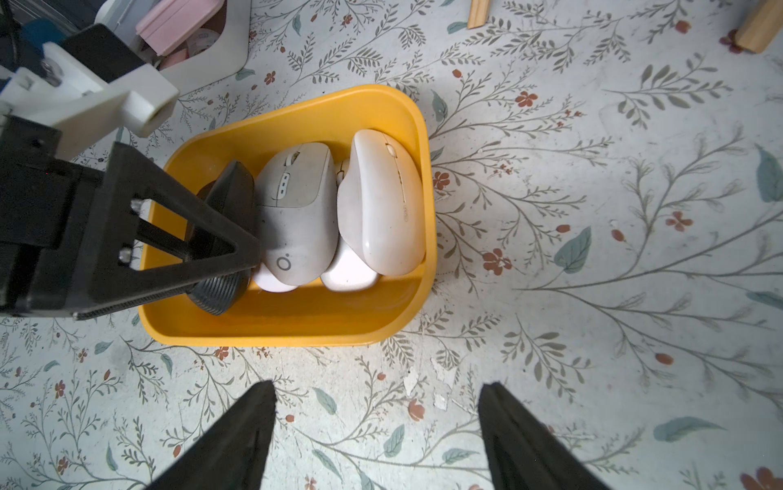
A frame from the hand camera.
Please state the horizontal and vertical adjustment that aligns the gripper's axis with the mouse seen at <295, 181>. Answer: 64 mm left, 33 mm up
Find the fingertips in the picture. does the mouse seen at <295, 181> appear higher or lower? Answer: higher
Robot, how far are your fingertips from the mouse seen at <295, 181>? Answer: 154 mm
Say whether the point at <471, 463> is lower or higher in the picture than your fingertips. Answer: lower
